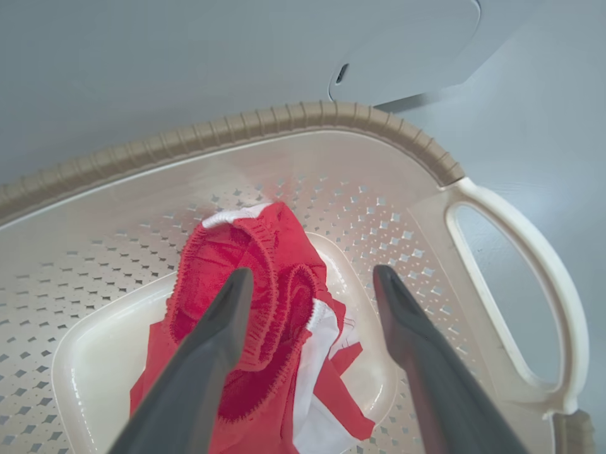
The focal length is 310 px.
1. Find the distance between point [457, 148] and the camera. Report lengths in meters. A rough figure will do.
Roughly 0.36 meters.
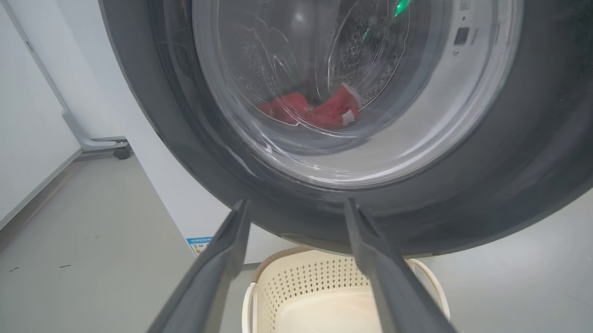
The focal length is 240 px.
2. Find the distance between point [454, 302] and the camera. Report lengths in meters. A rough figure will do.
Roughly 0.49 meters.
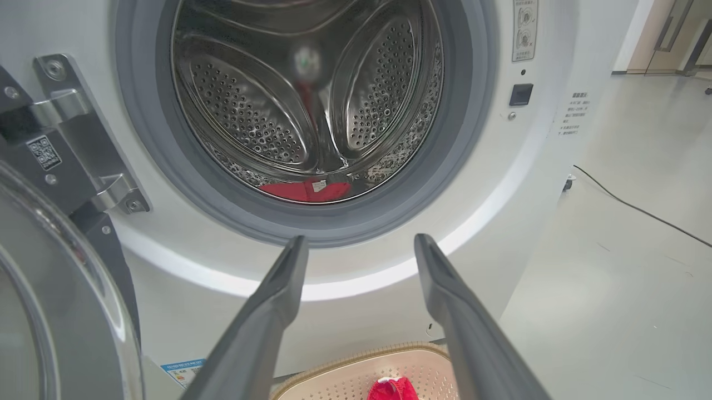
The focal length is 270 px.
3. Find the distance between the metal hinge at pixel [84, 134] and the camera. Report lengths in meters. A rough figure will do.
Roughly 0.17 meters.
